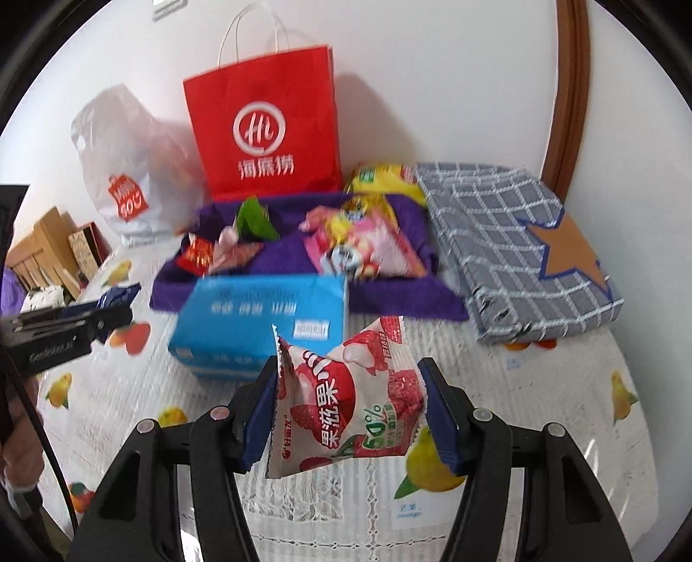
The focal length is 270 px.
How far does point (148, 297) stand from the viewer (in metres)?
0.305

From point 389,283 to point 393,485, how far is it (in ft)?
0.592

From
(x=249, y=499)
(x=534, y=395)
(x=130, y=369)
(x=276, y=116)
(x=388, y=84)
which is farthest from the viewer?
(x=388, y=84)

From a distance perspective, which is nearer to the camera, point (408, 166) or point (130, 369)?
point (130, 369)

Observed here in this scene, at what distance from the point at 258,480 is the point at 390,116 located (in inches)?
21.79

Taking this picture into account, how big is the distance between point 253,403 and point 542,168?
67.9 centimetres

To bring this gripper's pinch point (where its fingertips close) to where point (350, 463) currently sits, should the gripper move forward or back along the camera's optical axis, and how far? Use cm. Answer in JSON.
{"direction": "forward", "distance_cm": 4.6}

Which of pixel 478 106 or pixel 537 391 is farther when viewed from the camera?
pixel 478 106

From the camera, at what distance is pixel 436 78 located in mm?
347

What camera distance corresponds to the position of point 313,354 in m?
0.106

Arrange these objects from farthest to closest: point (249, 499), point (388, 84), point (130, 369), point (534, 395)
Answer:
1. point (388, 84)
2. point (130, 369)
3. point (534, 395)
4. point (249, 499)

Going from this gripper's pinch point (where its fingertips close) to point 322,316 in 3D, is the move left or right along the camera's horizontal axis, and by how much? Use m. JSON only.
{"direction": "left", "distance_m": 0.023}

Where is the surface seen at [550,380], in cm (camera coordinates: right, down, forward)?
(20.3, 8.8, 20.6)

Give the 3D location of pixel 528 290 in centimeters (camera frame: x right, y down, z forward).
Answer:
(20.2, -0.5, 25.6)

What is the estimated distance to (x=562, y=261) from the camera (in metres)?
0.286

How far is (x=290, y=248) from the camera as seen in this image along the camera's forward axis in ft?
1.159

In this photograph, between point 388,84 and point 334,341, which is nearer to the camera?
point 334,341

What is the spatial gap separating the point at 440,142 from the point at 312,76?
28.7cm

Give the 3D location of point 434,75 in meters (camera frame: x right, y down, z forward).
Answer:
(0.150, -0.396, 0.342)

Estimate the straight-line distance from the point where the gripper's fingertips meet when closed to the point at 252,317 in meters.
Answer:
0.110

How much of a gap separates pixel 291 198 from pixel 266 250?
107 millimetres

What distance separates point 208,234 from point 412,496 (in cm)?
41.7

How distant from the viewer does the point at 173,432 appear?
0.210 feet

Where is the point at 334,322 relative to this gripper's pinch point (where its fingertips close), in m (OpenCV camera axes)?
(-0.014, -0.015, 0.071)

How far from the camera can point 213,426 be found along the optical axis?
65mm

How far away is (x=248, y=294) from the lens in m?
0.219

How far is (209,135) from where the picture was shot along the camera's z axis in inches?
12.58
